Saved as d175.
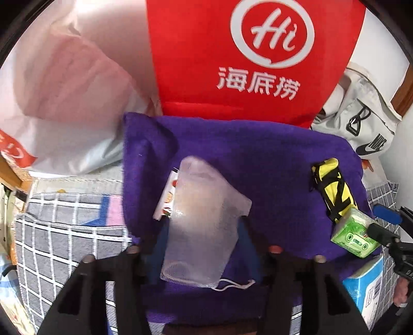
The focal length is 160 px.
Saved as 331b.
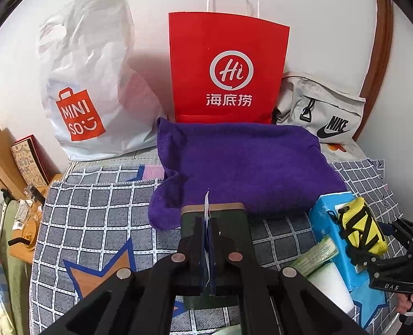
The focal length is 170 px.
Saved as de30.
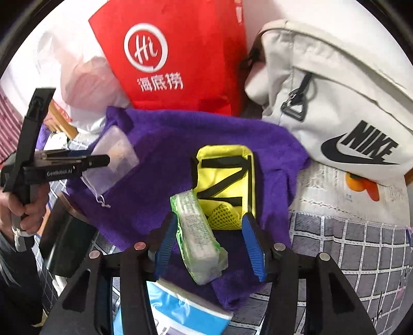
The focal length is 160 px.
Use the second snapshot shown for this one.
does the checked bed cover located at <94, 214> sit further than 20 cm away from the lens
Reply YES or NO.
YES
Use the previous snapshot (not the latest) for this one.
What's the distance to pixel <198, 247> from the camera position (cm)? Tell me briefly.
Maybe 8.2 cm.
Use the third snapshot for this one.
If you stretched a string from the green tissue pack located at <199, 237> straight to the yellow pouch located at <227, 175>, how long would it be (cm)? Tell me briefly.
It's about 9.7 cm.
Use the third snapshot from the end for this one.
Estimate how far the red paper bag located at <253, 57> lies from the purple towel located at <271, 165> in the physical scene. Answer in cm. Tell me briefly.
Estimated: 13.5 cm.
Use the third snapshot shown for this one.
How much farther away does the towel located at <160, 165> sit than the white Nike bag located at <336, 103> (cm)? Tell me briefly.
The gap is 11.2 cm.
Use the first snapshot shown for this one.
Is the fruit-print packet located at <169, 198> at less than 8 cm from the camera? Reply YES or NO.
NO
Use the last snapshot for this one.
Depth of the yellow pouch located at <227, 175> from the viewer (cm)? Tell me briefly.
It's about 18.5 cm away.
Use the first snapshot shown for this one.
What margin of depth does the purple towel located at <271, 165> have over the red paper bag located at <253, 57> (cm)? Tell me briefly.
That's about 8.3 cm.
